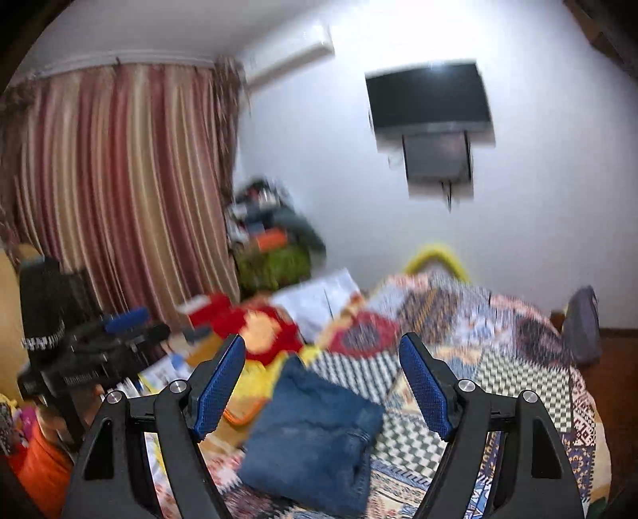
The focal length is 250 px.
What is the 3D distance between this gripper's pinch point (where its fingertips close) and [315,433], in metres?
0.320

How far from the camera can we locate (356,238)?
1785 millimetres

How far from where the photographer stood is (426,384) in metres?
0.081

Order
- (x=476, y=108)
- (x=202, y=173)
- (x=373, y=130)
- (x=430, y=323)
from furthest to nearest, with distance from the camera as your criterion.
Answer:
(x=202, y=173) → (x=373, y=130) → (x=476, y=108) → (x=430, y=323)

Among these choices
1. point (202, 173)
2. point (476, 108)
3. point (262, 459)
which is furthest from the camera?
point (202, 173)

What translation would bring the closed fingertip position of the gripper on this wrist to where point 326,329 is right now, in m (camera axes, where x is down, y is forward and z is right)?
(0.158, 0.652, 0.014)

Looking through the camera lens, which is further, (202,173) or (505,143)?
(202,173)

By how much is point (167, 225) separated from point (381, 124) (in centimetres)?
161.4

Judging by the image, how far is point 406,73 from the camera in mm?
1079

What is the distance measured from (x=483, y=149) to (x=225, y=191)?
206.9cm

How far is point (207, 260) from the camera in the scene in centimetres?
175.7

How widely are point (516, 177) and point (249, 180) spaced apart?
2211 millimetres

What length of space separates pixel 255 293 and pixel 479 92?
2.113 meters

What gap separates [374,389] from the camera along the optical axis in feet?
1.644

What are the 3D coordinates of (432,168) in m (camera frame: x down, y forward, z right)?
(-0.587, 1.241, 0.644)

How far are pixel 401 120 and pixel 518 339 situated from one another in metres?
1.324

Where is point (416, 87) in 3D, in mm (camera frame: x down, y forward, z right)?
(-1091, 1089, 570)

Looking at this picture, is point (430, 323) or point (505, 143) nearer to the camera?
point (430, 323)

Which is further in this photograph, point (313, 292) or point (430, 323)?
point (313, 292)

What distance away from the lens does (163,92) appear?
1281 millimetres

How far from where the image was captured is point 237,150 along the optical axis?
2.118m

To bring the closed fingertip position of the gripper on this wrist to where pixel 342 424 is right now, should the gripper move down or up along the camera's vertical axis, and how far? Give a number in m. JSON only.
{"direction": "down", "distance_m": 0.214}

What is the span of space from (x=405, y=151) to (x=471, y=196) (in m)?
0.483

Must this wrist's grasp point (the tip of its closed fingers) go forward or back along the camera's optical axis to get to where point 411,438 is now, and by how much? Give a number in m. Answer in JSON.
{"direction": "forward", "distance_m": 0.211}

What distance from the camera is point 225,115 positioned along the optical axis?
180.3 centimetres

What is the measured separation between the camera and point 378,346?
66.7cm

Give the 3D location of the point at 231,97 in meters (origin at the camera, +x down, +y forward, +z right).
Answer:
(-1.628, 1.780, -0.862)
